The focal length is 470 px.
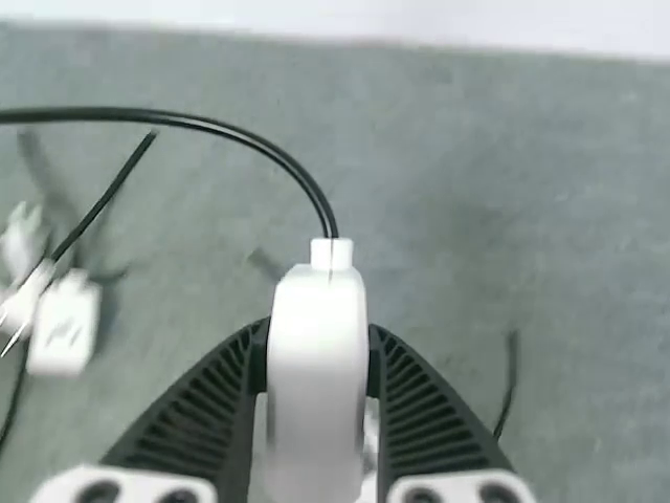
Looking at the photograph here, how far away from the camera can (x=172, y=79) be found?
380 millimetres

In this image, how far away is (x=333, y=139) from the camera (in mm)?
372

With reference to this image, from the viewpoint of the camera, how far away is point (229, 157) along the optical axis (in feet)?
1.178

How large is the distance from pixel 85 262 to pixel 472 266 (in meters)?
0.273

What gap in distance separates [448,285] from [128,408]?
229 millimetres

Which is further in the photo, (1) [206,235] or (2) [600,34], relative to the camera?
(2) [600,34]

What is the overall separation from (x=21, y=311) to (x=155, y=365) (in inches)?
3.45

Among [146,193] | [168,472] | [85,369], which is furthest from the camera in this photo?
[146,193]

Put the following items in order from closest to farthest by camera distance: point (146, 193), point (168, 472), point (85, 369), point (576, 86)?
point (168, 472) → point (85, 369) → point (146, 193) → point (576, 86)

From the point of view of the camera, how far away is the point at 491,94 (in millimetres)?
391

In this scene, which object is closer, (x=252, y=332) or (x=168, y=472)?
(x=168, y=472)

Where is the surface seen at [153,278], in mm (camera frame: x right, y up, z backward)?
(-132, -18, -326)

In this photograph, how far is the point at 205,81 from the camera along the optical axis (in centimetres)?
38.1

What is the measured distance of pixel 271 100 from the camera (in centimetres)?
38.0

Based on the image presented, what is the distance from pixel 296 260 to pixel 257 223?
0.040 m

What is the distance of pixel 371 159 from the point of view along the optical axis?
368 mm

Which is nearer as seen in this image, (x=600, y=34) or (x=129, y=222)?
(x=129, y=222)

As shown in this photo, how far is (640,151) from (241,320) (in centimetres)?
33.9

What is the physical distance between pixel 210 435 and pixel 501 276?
29.3cm

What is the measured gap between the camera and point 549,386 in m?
0.323

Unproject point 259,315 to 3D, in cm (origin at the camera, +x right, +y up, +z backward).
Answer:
(-5.9, -4.4, -32.4)

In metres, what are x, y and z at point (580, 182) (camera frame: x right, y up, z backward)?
(0.184, 0.054, -0.370)

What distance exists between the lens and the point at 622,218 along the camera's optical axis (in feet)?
1.191
